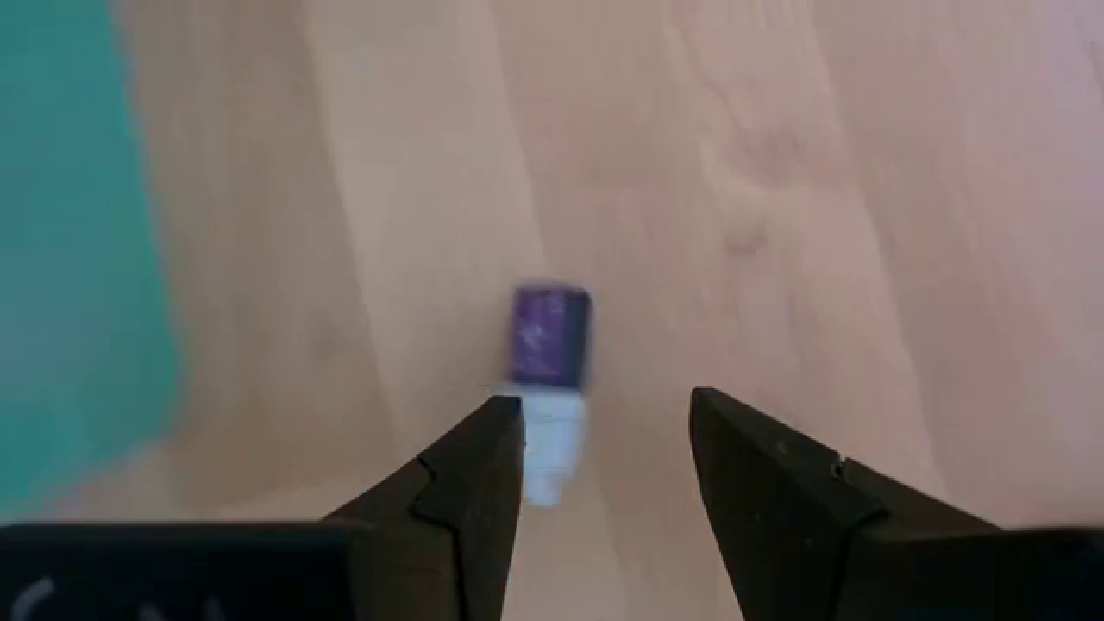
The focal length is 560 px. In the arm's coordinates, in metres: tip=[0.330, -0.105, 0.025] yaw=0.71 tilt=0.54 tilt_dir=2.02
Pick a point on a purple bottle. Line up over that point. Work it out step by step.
Purple bottle: pixel (551, 352)
Going straight down, the gripper lands at: (586, 405)
Offset right in the image ≈ -0.009 m
Offset up in the image ≈ 0.013 m
Image right, in the arm's axes = (cos(yaw), sin(yaw)) = (cos(0.71), sin(0.71)) = (0.758, 0.652)
Image up, in the arm's axes = (-sin(yaw), cos(yaw)) = (-0.652, 0.758)
Move = offset right × image right + offset up × image up = -0.009 × (0.758, 0.652) + 0.013 × (-0.652, 0.758) = (-0.015, 0.004) m
New position = tip + move = (0.330, -0.105) + (-0.015, 0.004) = (0.315, -0.101) m
Length of the move = √((-0.015)² + 0.004²) = 0.016 m
Already lined up (within 0.02 m)? 0.016 < 0.02, so yes
